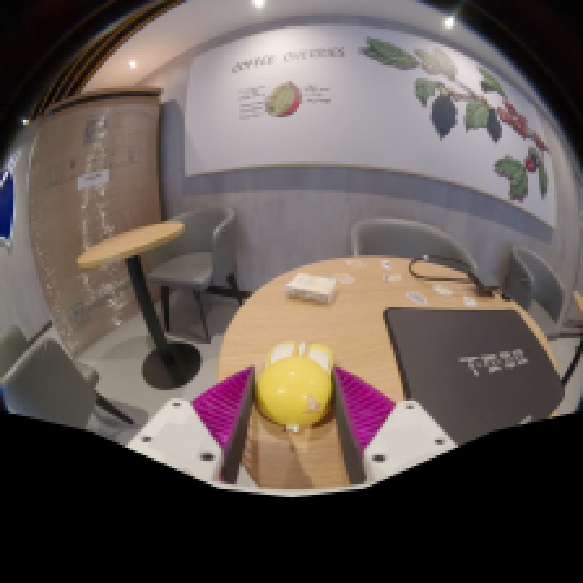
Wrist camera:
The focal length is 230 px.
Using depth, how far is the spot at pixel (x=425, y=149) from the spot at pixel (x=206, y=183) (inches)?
It comes to 59.3 inches.
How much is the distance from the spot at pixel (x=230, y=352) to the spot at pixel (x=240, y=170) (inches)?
Best guess: 57.7 inches.
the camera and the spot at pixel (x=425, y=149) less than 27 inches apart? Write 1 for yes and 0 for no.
0
